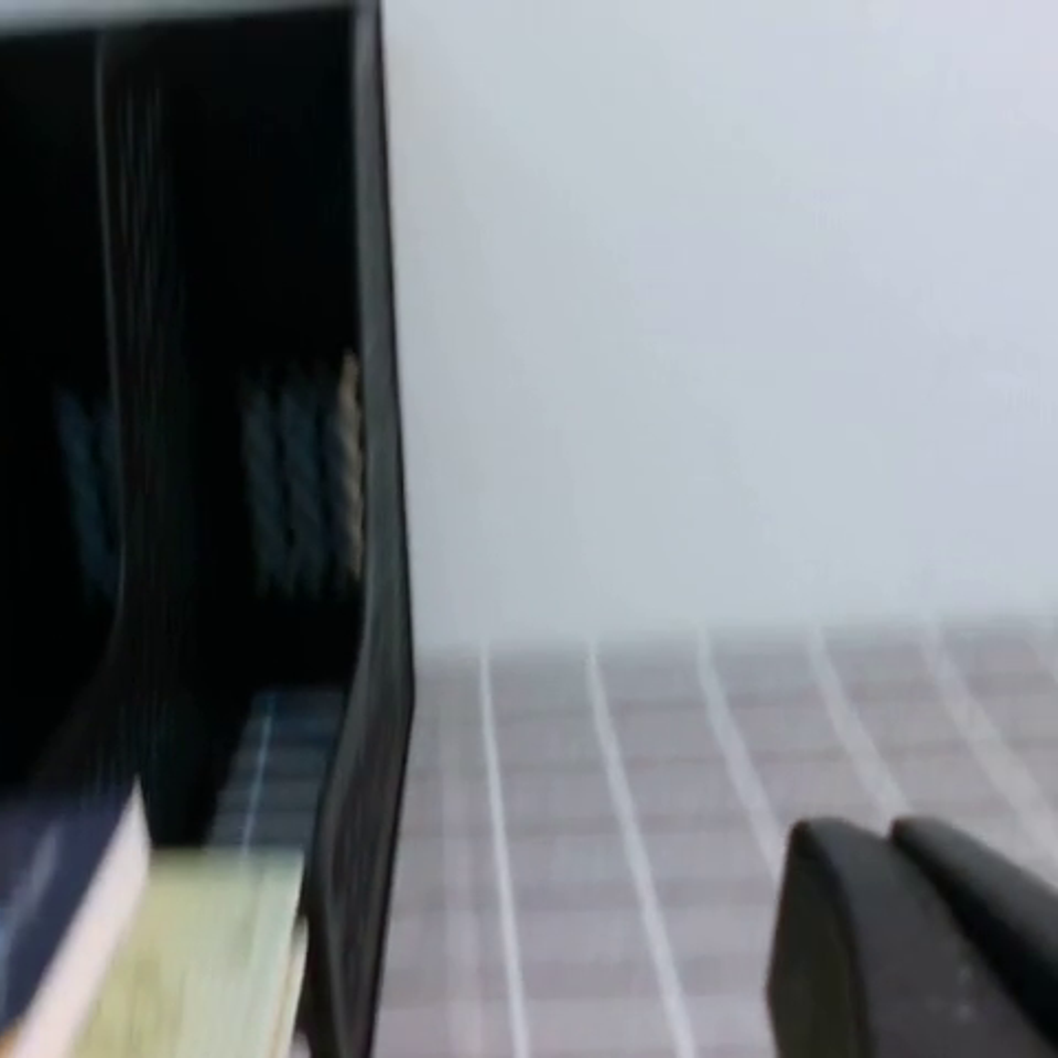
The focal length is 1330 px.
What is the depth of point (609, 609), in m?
0.628
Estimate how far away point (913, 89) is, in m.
0.543
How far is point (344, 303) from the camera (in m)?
0.544
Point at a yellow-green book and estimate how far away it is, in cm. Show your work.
Pixel: (203, 970)
Edge pixels: (117, 954), (303, 954)
Apparent size = 303 − 117 = 186 px
Real size ≈ 4.2 cm
Distance = focal length × real size / apparent size = 1330 × 4.2 / 186 = 30.0 cm
